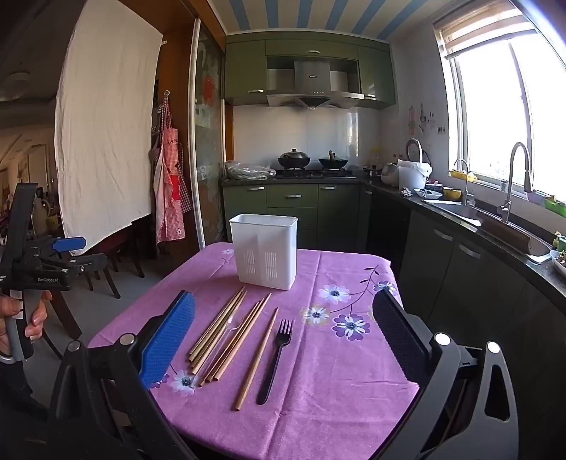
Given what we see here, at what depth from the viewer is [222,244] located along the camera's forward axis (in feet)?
2.485

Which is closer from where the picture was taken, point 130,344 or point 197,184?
point 130,344

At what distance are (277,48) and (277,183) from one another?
142.2 centimetres

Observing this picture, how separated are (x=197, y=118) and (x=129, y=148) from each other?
21.92 inches

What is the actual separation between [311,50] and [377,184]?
1.497 m

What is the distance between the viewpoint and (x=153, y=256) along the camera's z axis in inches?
86.14

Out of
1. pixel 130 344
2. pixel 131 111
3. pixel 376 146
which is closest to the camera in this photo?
pixel 130 344

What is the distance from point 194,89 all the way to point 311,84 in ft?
3.822

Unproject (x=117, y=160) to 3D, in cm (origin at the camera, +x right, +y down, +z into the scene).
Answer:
(-90.4, -40.5, 90.2)

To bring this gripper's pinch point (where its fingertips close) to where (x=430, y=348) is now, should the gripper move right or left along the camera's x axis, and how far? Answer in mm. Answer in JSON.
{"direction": "right", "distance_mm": 56}

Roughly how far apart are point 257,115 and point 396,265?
2045 mm

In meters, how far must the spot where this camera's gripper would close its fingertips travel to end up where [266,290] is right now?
0.377

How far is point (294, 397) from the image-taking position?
0.778 ft

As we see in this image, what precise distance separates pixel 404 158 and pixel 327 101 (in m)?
0.959

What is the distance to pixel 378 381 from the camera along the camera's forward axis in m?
0.244

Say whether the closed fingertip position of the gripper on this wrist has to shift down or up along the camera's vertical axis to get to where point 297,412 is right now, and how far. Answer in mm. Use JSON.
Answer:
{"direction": "down", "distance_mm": 198}

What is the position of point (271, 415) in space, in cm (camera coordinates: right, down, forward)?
(-1.3, 23.7, 21.0)

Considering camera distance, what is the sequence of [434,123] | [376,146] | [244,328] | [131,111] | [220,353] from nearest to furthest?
1. [220,353]
2. [244,328]
3. [131,111]
4. [434,123]
5. [376,146]

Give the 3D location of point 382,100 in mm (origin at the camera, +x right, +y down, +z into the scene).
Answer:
(1031, -1345, 1733)

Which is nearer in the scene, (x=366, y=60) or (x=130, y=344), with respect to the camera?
(x=130, y=344)

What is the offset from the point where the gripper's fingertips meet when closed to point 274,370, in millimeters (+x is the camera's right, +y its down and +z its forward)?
(-11, 170, 154)

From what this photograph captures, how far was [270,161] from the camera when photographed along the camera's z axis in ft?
7.644

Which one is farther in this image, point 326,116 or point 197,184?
point 326,116

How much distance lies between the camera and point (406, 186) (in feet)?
4.231

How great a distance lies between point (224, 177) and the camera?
6.539 feet

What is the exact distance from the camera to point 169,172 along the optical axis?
126.4 cm

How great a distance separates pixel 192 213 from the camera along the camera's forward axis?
1405 millimetres
